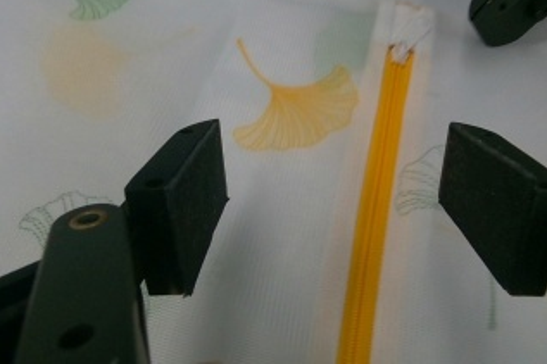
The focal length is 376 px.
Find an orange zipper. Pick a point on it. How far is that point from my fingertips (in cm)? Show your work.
Where the fingertips would meet: pixel (325, 140), depth ≈ 10.8 cm
Orange zipper: pixel (375, 207), depth ≈ 13.2 cm
Ahead = object depth - fingertip depth = 13.2 - 10.8 = 2.4 cm
Right of the fingertips ≈ 1.9 cm
Down from the fingertips ≈ 2.2 cm
Distance = √(ahead² + right² + down²) = √(2.4² + 1.9² + 2.2²) = 3.8 cm
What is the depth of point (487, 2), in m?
0.152
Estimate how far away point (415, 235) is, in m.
0.128
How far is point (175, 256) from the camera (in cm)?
7.3
